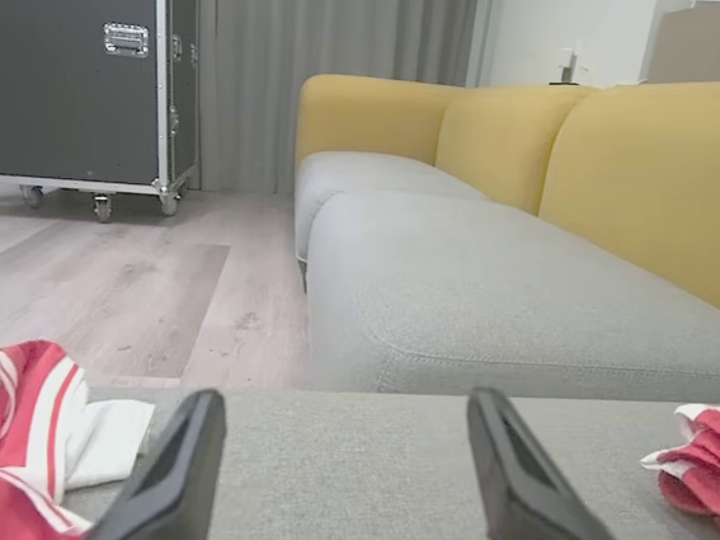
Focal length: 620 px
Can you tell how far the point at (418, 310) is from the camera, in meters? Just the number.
0.722

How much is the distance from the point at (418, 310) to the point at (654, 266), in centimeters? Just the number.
62.8

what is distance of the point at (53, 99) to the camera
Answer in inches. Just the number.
93.3

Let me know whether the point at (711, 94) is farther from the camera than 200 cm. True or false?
False.

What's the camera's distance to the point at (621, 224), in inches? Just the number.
50.7

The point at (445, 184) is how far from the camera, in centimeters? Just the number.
198.2

